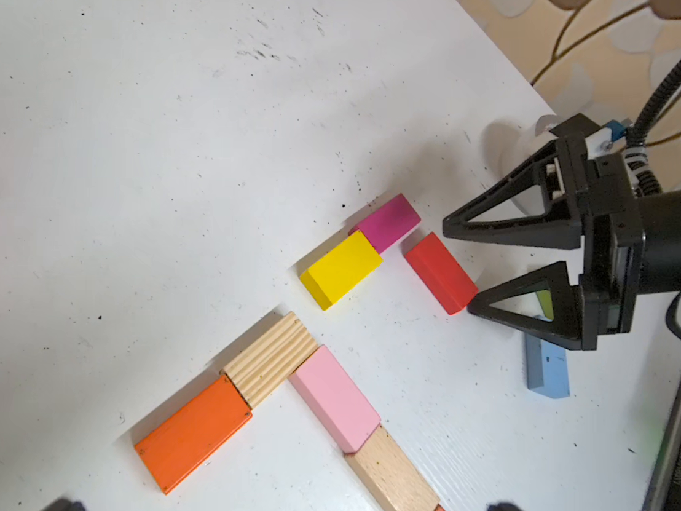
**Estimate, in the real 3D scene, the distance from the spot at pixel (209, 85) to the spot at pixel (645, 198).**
0.311 metres.

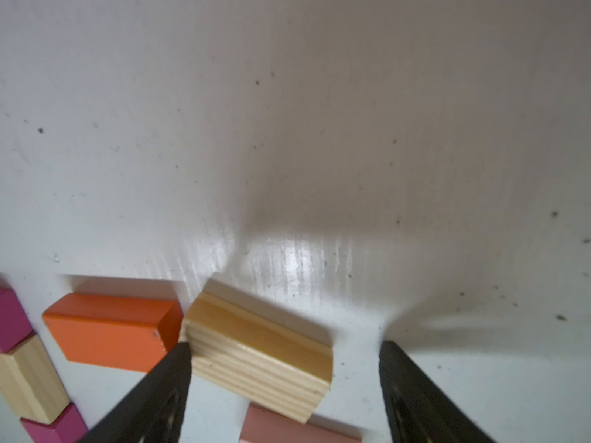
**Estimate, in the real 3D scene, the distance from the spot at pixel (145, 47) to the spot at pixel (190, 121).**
0.022 metres.

